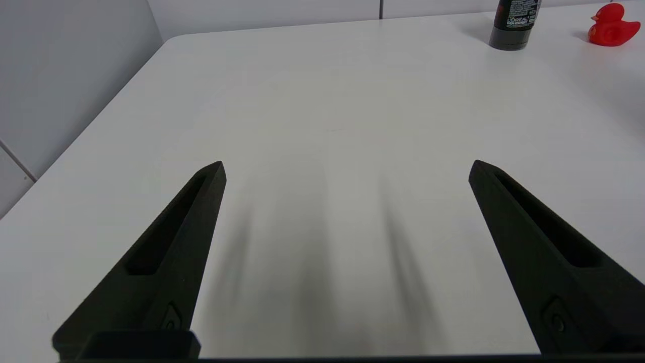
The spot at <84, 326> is 12 cm above the work surface.
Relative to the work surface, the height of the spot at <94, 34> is 7 cm.
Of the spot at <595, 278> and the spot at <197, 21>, the spot at <595, 278> is higher.
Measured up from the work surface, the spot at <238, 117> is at 0 cm.
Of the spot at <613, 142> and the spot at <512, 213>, the spot at <613, 142> is lower.
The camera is 18 cm above the work surface.
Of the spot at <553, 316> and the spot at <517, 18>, the spot at <517, 18> is lower.
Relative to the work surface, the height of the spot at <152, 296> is 12 cm.
